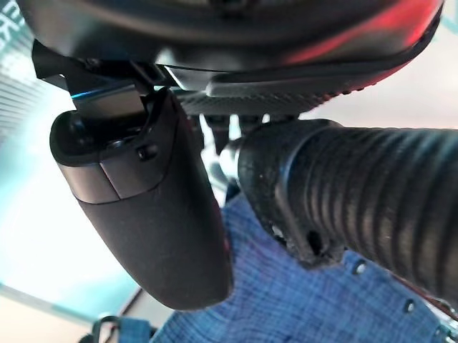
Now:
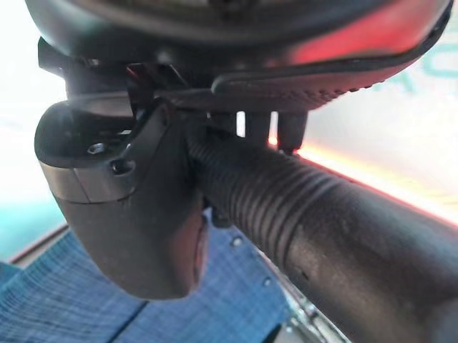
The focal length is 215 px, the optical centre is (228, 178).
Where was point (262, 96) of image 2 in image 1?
on the gripper
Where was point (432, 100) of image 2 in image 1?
hidden
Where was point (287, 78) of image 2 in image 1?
on the gripper
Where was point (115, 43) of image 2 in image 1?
on the gripper
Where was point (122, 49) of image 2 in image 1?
on the gripper
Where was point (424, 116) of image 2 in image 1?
hidden
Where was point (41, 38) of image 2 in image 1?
on the gripper
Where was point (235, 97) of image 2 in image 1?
on the gripper
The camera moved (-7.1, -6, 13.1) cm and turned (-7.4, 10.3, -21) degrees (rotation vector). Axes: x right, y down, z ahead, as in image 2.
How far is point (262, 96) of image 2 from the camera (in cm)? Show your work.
Same point in image 1: it moves with the camera, so can't triangulate
Depth by eye ≈ 6.8 cm
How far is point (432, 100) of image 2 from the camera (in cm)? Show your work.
Same point in image 1: hidden, so can't triangulate
Depth by eye ≈ 48.0 cm
